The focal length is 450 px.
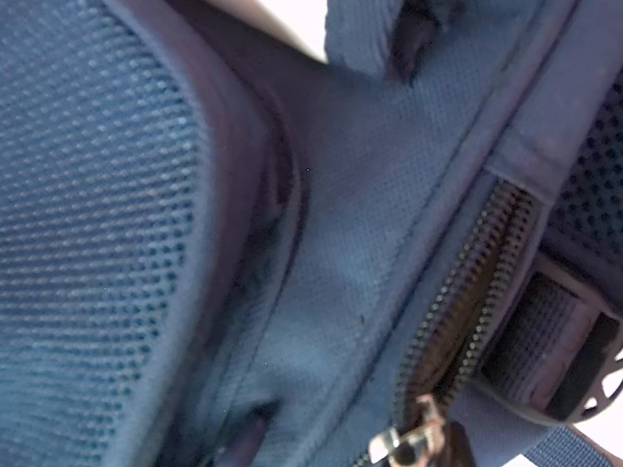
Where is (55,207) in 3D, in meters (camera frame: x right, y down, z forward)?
(-0.043, -0.005, 0.092)

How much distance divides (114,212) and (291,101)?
0.034m

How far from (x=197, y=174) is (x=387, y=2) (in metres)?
0.039

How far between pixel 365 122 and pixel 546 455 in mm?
171

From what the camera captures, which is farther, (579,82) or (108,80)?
(108,80)

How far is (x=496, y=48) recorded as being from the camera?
6.6cm

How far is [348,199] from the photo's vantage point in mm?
80

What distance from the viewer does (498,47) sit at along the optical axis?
6.6 centimetres

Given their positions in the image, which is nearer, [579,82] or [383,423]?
[579,82]

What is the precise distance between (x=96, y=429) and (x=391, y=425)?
5.1 centimetres

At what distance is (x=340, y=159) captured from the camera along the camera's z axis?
81 millimetres

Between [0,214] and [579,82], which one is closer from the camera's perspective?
[579,82]

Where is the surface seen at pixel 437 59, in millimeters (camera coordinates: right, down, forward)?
(21, -27, 72)

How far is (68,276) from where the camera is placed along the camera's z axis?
3.61 inches

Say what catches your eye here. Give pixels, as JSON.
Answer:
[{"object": "zipper teeth", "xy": [488, 256]}]

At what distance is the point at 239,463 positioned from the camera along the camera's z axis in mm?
92

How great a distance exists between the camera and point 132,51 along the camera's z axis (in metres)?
0.084

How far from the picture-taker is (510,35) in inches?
2.56
